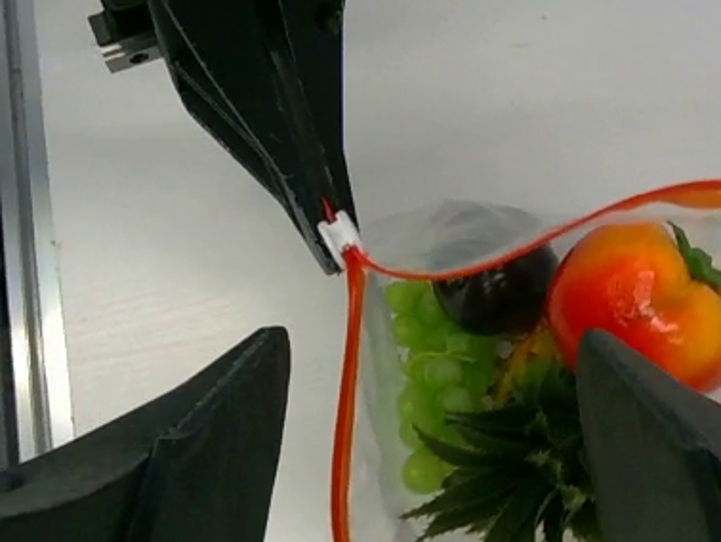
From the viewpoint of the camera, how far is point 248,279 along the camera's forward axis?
0.454 m

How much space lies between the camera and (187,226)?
1.524 feet

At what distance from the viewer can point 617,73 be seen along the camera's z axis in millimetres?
502

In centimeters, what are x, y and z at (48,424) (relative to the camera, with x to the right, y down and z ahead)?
(-16.9, 8.4, 42.9)

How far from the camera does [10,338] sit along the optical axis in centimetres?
44.6

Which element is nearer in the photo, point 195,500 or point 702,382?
point 195,500

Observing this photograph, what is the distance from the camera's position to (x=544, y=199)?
0.472 m

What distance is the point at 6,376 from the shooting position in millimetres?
439

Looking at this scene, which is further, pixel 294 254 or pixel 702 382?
pixel 294 254

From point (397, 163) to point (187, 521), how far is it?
15.80 inches

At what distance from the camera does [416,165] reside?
18.83 inches

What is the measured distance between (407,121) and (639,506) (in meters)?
0.409

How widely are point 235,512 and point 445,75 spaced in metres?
0.428

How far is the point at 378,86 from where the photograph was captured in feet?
1.627

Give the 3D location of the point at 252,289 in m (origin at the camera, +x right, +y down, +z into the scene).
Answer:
(-0.063, 0.010, 0.452)

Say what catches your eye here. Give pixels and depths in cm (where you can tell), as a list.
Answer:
- glossy red-orange fruit (651, 298): 26.3 cm
- spiky green pineapple leaves (508, 499)

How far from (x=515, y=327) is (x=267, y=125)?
0.192m

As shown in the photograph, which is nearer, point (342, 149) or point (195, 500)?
point (195, 500)
